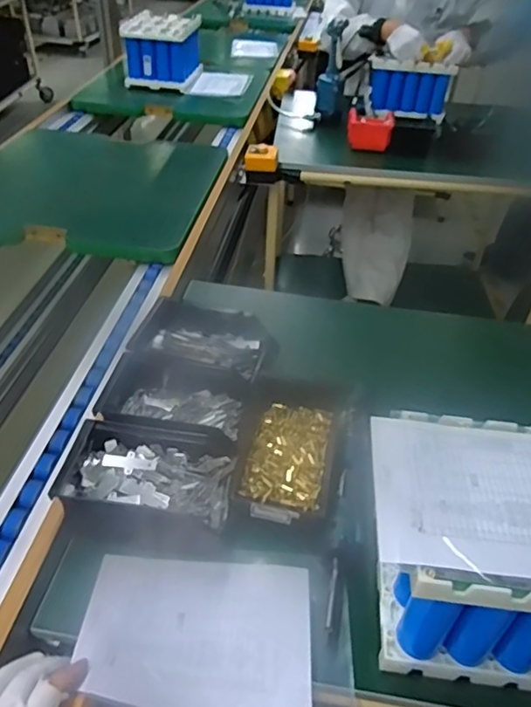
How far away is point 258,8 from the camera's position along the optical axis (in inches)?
95.29

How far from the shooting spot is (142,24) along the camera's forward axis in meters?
1.540

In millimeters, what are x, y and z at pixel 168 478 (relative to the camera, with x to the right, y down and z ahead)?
(-108, 139, 628)

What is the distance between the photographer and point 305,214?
101.74 inches

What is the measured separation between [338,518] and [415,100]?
1.380 metres

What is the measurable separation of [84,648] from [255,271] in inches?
55.76

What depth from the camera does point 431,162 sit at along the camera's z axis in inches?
56.79

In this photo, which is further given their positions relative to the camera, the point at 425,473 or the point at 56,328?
the point at 56,328

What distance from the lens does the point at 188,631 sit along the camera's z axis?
530mm

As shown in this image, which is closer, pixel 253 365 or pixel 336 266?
pixel 253 365

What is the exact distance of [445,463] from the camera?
0.497 meters

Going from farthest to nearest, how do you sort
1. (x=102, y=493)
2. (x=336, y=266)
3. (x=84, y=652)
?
(x=336, y=266) > (x=102, y=493) > (x=84, y=652)

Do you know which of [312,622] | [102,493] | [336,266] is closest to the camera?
[312,622]

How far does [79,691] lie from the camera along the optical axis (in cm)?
45.4

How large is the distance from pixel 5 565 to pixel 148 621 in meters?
0.156

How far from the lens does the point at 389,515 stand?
17.97 inches

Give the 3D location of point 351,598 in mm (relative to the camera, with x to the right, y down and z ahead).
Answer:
(84, 239, 554)

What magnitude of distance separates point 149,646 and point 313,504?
20.7cm

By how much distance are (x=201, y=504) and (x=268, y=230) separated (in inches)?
40.15

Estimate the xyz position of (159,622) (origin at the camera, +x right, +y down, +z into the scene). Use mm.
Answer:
(-99, 252, 530)

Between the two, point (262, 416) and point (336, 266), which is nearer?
point (262, 416)

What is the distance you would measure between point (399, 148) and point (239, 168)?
42.0 centimetres

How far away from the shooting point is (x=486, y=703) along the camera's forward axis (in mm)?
520
